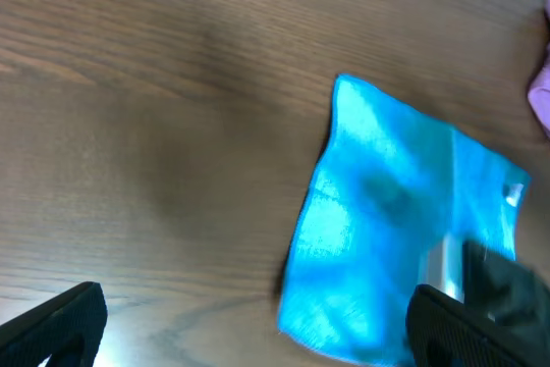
How far off are the gripper fingertips from the blue cloth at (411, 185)?
1: 10.9 cm
2: 19.4 cm
3: 61.0 cm
4: 34.4 cm
4
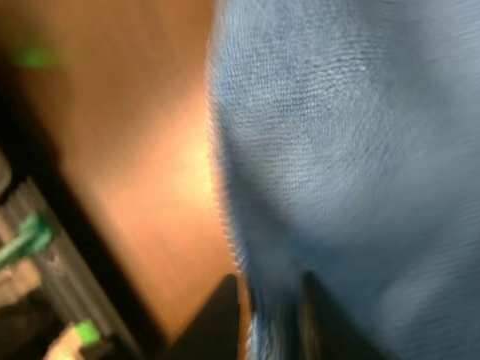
How far off are the gripper fingertips from the blue cloth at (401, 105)?
1: 8.7 cm
2: 5.8 cm
3: 3.9 cm
4: 12.9 cm
1
